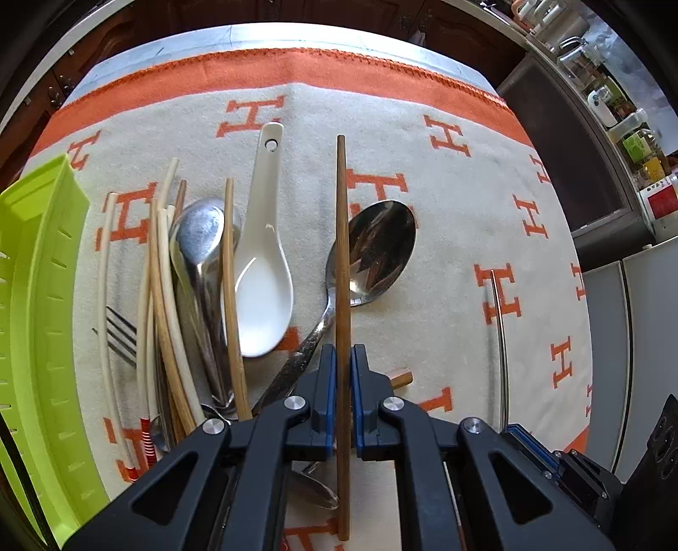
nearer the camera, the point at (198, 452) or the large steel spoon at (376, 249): point at (198, 452)
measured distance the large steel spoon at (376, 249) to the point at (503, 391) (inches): 6
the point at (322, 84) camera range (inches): 7
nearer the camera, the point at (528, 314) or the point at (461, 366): point at (461, 366)
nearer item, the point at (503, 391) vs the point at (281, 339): point at (281, 339)
